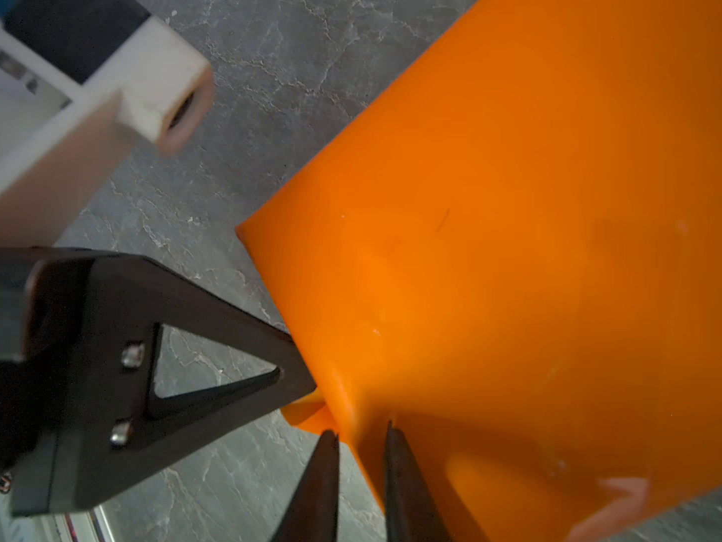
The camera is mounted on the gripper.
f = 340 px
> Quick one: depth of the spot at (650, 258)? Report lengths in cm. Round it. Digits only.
8
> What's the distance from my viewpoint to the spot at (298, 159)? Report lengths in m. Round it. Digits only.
0.22
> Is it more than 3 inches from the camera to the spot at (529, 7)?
yes
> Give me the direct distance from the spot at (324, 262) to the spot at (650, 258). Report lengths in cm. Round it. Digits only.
9
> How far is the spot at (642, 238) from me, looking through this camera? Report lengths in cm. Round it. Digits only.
8
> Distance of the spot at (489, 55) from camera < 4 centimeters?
no
